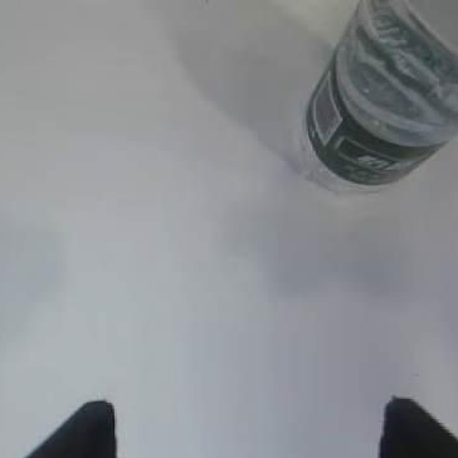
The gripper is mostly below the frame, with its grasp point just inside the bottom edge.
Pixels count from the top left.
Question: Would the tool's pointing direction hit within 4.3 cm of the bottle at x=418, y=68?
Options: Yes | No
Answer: No

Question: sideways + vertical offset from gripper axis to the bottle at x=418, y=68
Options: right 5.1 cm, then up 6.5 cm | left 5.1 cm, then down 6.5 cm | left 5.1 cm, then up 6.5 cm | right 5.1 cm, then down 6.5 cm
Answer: right 5.1 cm, then up 6.5 cm

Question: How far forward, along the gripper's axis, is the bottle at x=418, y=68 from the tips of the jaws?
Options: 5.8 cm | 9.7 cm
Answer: 9.7 cm

